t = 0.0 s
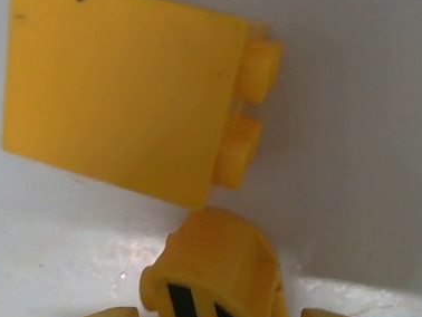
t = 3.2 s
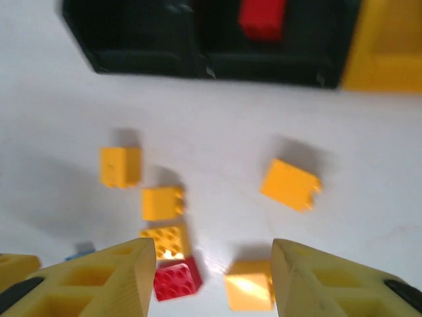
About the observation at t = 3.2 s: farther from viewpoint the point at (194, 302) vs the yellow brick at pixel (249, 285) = the point at (194, 302)
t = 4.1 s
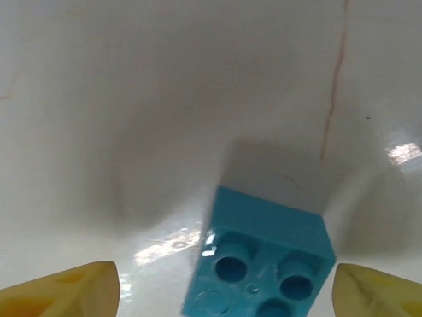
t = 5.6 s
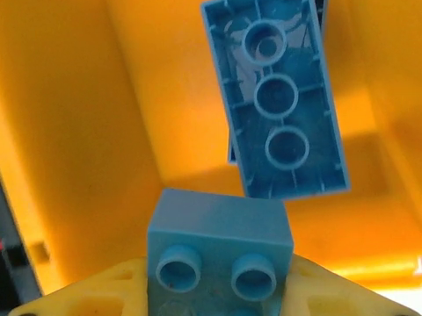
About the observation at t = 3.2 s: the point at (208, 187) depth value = 0.266 m
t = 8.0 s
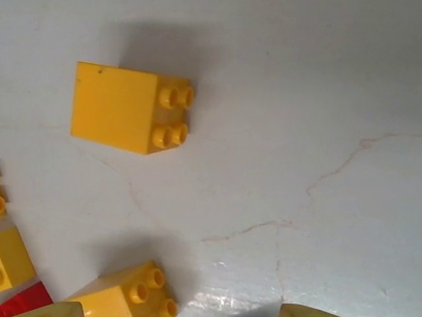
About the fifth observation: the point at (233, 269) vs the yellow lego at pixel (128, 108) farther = the point at (233, 269)
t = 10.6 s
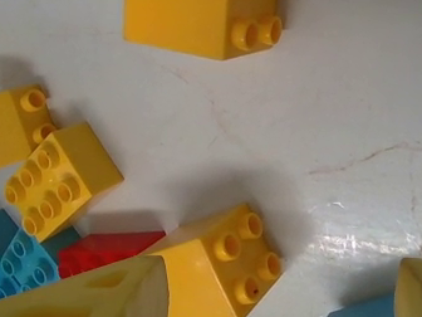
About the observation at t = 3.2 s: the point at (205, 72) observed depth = 0.226 m
